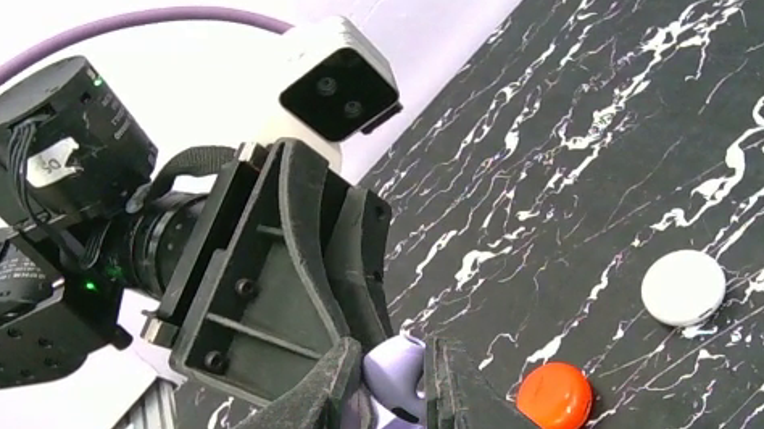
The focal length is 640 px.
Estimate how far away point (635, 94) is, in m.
0.53
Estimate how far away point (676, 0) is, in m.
0.56
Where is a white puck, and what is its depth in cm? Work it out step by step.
Location: (684, 283)
Edge pixels: (642, 288), (726, 288)
Span in the image = 726 - 642 = 84 px
Real span: about 4.9 cm
Depth = focal length * real span / span in the image = 640 * 4.9 / 84 = 37.3 cm
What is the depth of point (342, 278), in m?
0.27
